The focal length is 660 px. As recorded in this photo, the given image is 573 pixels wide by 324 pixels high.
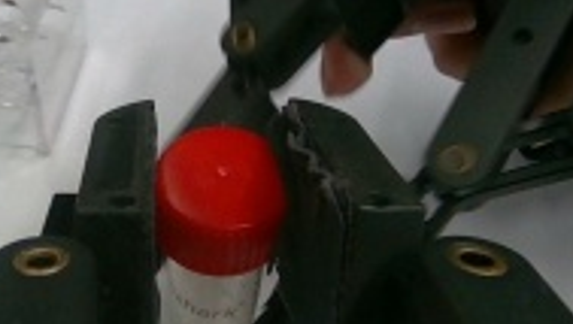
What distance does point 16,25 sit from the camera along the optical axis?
0.24 meters

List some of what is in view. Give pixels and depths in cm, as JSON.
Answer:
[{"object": "tube", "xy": [213, 274], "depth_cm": 9.2}]

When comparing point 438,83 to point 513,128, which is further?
point 438,83

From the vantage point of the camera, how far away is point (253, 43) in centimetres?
13.4

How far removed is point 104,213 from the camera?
72mm

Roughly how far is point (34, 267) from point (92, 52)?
290mm

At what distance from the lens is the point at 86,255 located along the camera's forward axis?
69 millimetres

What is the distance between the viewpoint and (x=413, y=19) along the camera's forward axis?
0.616 ft

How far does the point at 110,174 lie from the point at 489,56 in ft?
0.23

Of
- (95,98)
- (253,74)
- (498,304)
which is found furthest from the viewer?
(95,98)

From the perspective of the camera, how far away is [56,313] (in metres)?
0.06

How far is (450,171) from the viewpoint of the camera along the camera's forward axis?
0.12 m

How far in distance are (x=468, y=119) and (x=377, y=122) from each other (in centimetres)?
21.9

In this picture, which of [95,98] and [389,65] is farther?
[389,65]

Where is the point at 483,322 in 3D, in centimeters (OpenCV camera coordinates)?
(1.8, 1.5, 6.6)

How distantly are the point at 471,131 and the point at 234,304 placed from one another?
49 mm

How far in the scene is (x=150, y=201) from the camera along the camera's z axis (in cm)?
7.7

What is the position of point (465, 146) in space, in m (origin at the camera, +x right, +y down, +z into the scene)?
(0.029, -0.003, 0.116)
